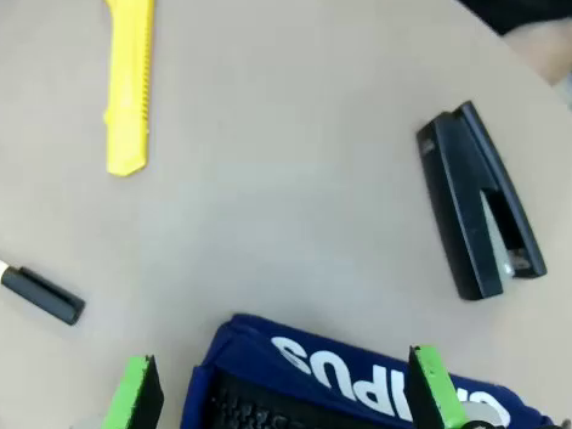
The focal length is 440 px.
Camera-to-point at column 20, row 60 range? Reply in plain English.
Its depth is about 0.241 meters.
What's the range from the camera to the point at column 494, row 267? Reply in plain English.
Depth: 0.246 meters.
Along the viewing direction, how far away is the point at column 62, row 371? Reply in plain English.
0.215 meters, roughly.
I'd like the distance from the camera to the point at column 185, row 400. Reply in plain English.
0.225 meters, roughly.
Determine whether the point at column 299, row 274 is located at a distance greater than 0.5 meters from the camera. (Y/N)
N
